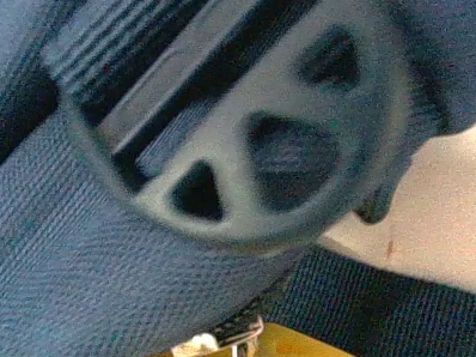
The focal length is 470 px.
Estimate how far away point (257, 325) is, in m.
0.070
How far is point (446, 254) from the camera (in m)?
0.111
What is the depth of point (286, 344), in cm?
8.2
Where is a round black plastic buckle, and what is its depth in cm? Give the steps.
Position in the image: (325, 78)
Edges: (192, 20), (372, 189)
Size in pixels = √((372 - 192)² + (189 - 20)²) = 247 px
True size ≈ 2.6 cm
Depth = focal length × true size / size in pixels = 470 × 2.6 / 247 = 4.9 cm
